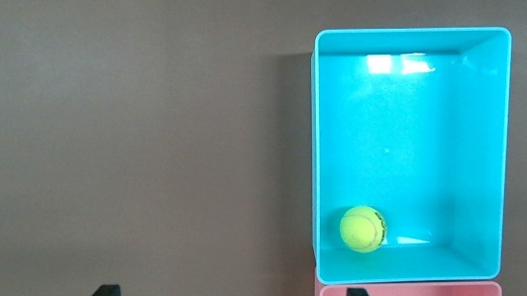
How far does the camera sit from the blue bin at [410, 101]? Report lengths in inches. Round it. 23in
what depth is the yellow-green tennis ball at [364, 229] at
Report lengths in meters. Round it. 0.53m
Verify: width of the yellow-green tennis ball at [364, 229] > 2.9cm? yep
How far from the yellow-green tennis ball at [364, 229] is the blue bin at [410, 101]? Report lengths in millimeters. 205mm
